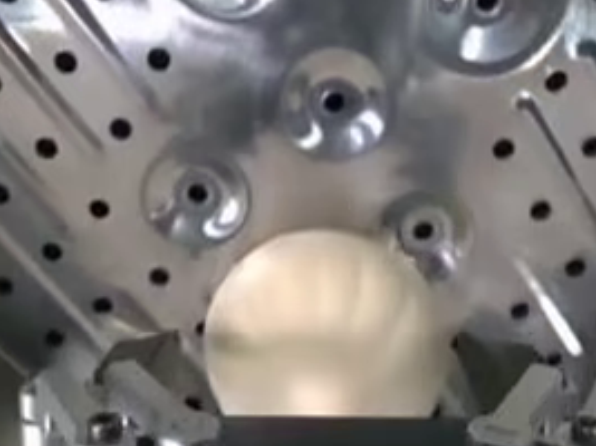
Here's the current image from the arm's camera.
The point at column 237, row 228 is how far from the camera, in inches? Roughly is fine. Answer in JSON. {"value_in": 10}
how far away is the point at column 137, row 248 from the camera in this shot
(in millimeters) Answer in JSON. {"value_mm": 247}
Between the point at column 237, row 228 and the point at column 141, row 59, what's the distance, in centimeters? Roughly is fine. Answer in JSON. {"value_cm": 6}
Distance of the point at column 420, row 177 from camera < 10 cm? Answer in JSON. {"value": false}
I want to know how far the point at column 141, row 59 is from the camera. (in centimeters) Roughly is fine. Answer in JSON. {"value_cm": 22}
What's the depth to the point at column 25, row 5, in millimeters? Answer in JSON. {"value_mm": 210}
